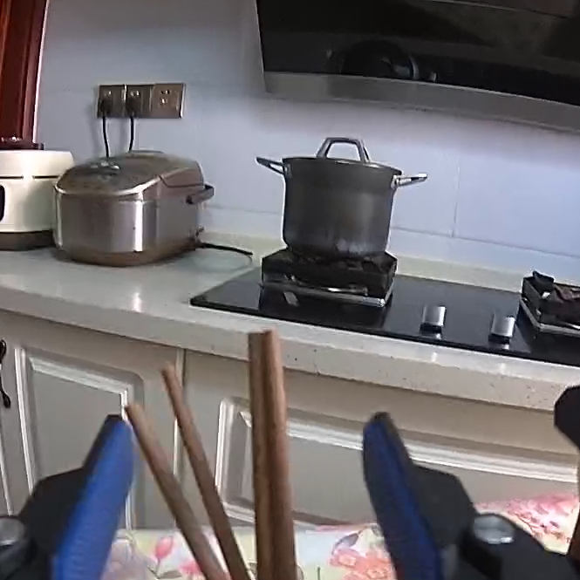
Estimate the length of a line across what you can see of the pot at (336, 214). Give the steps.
True size ≈ 26.5 cm
Edge pixels: (282, 216), (427, 175)
Size in the image = √((427 - 282)² + (216 - 175)²) = 151 px
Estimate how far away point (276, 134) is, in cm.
122.7
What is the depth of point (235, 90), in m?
1.238
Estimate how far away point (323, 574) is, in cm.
38.2
